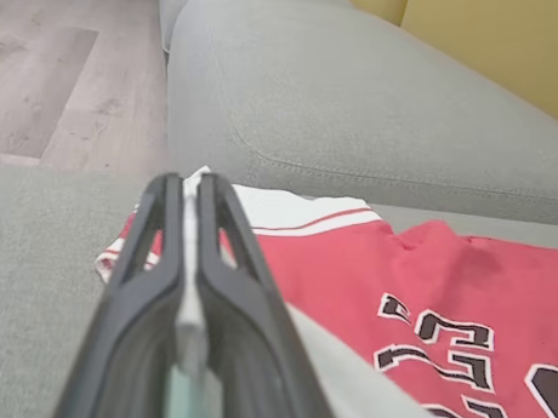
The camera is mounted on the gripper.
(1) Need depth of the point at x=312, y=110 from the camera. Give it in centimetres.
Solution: 70.3 cm
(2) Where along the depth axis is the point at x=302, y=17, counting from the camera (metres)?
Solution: 1.190 m
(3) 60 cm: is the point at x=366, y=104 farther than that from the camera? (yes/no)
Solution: Yes
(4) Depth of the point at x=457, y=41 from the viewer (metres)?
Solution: 1.359 m
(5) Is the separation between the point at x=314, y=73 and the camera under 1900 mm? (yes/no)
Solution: Yes
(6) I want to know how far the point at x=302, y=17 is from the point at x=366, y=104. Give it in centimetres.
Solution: 50.9 cm
